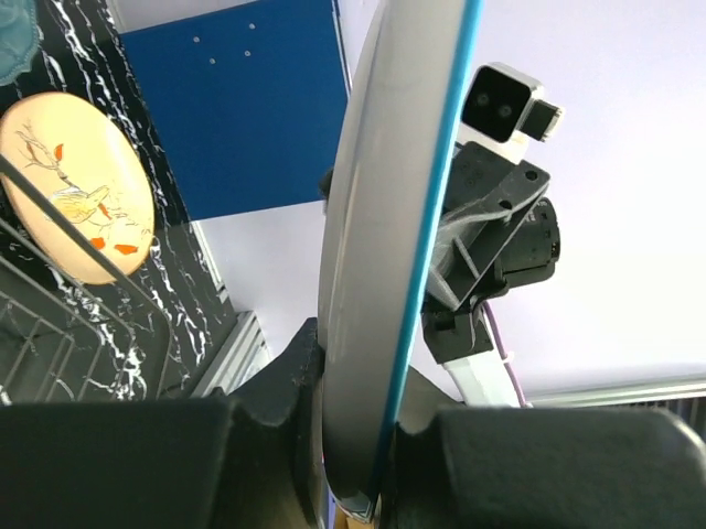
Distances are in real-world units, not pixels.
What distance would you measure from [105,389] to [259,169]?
36.9 cm

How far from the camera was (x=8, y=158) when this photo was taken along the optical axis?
1.243ft

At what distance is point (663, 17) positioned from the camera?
605mm

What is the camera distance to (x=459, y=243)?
23.7cm

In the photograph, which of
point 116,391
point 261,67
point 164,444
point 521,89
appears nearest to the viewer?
point 164,444

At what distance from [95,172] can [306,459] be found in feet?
1.695

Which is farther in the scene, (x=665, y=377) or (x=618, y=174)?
(x=665, y=377)

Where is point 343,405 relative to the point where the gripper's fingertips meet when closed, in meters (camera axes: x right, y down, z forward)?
(0.000, 0.004, -0.076)

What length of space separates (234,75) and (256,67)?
34mm

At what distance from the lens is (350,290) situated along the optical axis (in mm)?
65

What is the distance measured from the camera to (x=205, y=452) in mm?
35

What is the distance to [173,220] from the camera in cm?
65.0

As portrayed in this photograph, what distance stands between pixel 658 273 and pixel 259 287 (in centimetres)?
74.1

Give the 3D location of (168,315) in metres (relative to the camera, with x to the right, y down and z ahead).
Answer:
(-0.259, 0.066, 0.594)

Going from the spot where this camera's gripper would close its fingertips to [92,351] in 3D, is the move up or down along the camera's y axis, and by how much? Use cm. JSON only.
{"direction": "down", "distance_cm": 6.9}

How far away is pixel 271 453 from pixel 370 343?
23mm

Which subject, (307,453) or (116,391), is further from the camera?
(116,391)

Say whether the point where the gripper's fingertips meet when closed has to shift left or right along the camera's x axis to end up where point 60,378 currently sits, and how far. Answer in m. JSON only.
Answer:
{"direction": "left", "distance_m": 0.283}

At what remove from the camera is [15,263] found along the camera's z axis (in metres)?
0.386

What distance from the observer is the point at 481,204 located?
0.799 ft

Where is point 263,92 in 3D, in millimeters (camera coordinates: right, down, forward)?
(-131, -254, 614)

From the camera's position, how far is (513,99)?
0.283 metres

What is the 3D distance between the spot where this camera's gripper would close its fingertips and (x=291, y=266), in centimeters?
68.3

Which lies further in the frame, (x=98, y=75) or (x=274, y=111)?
(x=274, y=111)

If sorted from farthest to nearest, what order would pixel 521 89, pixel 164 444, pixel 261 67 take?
pixel 261 67
pixel 521 89
pixel 164 444

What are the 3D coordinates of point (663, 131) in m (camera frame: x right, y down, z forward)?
(0.485, -0.215, 0.667)

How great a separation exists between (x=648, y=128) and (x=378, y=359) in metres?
0.789
